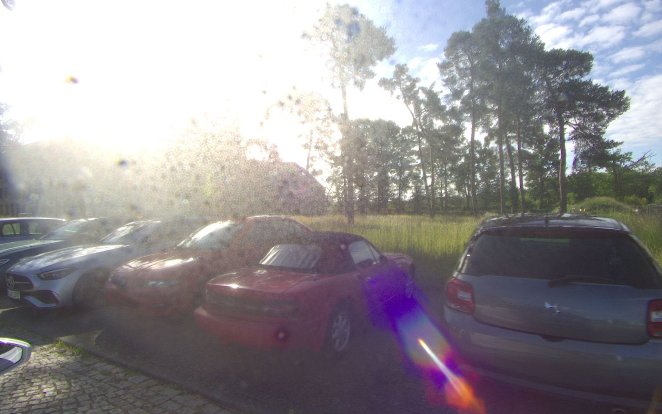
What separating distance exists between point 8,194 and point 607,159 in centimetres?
10721

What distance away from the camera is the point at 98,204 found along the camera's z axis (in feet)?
182

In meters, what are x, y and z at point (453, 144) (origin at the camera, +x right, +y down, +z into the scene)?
(19.30, -10.43, 53.29)

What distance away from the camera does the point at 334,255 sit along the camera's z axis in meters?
3.90

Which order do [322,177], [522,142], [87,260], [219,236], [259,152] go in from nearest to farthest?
[87,260]
[219,236]
[259,152]
[522,142]
[322,177]

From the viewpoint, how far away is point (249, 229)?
231 inches

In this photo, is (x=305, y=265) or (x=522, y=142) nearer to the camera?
(x=305, y=265)

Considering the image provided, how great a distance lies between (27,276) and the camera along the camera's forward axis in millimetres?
5229

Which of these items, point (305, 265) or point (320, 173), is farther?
point (320, 173)

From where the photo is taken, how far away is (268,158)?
15795 mm

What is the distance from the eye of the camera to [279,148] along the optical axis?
15932 millimetres

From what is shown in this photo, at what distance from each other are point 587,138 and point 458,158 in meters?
16.4

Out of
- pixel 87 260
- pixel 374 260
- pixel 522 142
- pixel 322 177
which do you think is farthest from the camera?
pixel 322 177

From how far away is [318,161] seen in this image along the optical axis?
5854 cm

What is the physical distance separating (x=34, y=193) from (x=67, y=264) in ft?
270

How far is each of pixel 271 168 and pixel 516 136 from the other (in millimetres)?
44224

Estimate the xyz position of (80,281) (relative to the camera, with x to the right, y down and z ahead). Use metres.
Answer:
(-4.00, 1.04, 5.39)

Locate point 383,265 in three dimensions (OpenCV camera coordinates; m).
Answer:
(0.69, 0.66, 4.51)

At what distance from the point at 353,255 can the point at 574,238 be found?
2.22 metres

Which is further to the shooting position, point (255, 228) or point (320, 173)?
point (320, 173)

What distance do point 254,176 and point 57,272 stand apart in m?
12.0

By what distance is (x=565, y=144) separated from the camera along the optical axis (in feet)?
126

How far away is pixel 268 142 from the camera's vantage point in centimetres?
1550
